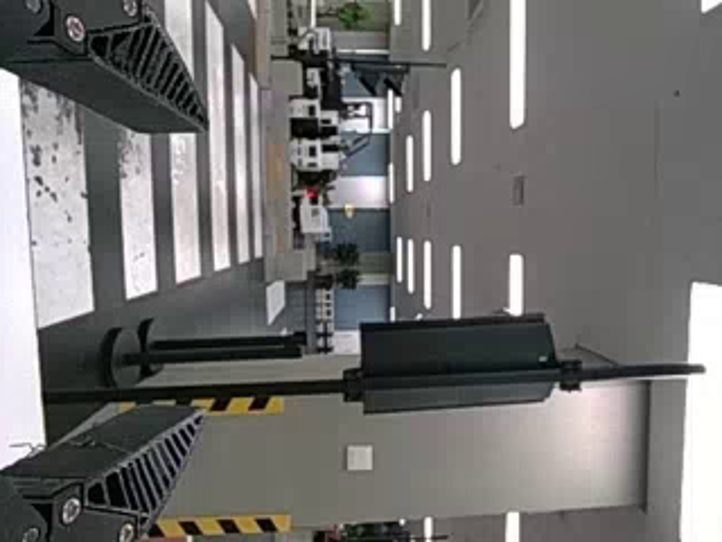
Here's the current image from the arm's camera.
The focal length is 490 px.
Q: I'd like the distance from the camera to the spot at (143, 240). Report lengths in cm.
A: 277.4
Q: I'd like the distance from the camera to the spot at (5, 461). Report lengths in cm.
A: 54.0
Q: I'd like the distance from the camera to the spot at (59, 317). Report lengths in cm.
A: 196.0
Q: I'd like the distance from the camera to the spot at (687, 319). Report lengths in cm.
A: 219.6
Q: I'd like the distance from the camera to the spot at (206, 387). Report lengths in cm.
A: 167.9
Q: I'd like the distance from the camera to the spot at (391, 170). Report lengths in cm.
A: 1136.8
